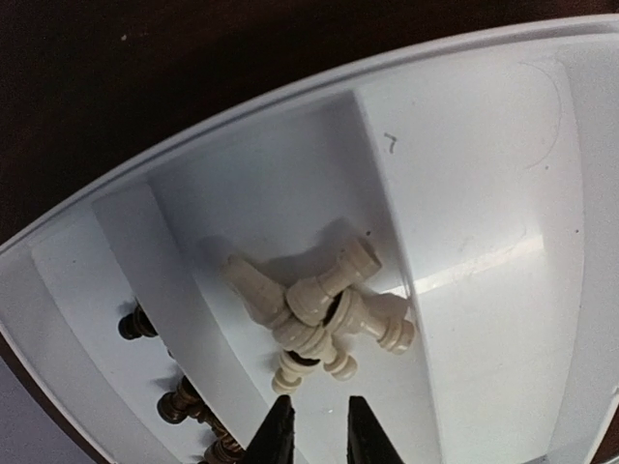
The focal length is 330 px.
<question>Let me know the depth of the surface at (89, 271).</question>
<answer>0.126 m.</answer>
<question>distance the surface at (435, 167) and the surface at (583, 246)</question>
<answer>0.074 m.</answer>
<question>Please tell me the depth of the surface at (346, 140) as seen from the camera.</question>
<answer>0.097 m.</answer>
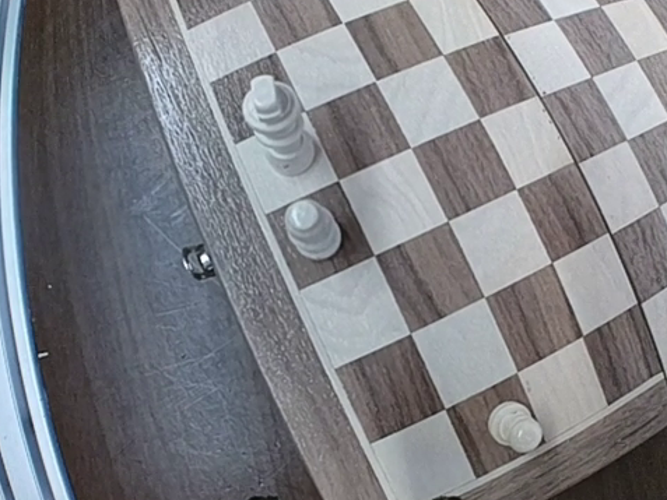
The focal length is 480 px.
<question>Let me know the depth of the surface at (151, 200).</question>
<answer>0.202 m.</answer>
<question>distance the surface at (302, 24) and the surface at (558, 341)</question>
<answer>0.160 m.</answer>
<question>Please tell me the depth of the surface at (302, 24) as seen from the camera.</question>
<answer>0.181 m.</answer>
